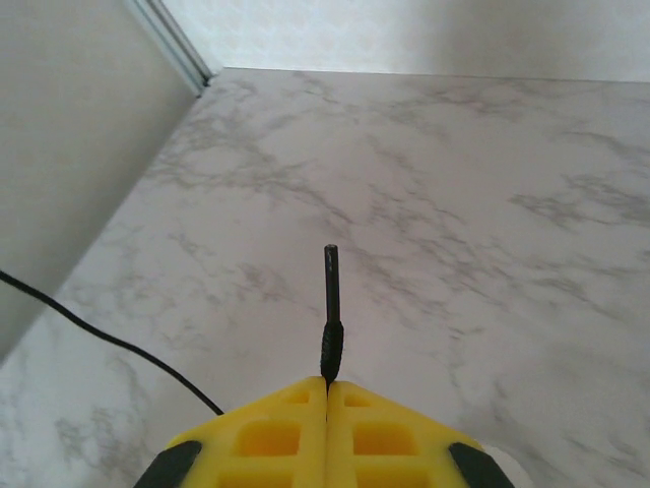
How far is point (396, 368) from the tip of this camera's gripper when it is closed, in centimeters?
28.6

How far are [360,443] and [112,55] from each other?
0.76 meters

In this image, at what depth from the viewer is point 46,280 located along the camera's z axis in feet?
2.09

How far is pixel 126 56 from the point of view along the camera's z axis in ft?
2.19

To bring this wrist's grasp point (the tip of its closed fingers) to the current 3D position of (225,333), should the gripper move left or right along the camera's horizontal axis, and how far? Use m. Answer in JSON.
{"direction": "left", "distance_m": 0.111}

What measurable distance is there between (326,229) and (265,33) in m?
0.34

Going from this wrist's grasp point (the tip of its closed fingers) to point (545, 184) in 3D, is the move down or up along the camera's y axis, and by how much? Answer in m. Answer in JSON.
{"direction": "up", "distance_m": 0.098}

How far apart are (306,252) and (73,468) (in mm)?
346

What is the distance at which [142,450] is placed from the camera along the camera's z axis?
0.41 m

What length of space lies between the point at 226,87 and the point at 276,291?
16.67 inches

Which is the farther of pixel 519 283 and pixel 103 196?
pixel 103 196

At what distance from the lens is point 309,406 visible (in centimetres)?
7.7

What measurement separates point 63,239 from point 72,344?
0.677ft

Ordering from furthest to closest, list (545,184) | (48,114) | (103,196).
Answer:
(103,196), (48,114), (545,184)

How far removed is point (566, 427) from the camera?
296mm

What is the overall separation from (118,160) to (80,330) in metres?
0.31

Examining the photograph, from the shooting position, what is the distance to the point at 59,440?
1.499 feet

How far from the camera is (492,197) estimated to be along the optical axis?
409mm

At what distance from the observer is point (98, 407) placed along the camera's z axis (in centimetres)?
46.1

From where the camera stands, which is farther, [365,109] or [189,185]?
[189,185]

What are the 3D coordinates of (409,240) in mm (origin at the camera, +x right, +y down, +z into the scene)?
(89, -7, 420)

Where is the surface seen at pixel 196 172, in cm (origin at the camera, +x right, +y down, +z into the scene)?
(-19.6, -11.4, 60.9)

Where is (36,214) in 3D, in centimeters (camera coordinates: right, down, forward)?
(-44.2, -5.1, 60.6)

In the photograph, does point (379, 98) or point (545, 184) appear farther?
point (379, 98)

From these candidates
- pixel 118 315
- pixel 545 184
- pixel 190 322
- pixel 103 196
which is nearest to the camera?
pixel 545 184

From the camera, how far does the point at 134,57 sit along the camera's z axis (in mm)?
678

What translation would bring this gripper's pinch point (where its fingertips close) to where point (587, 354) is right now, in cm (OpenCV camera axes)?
(20.7, 4.9, 22.0)
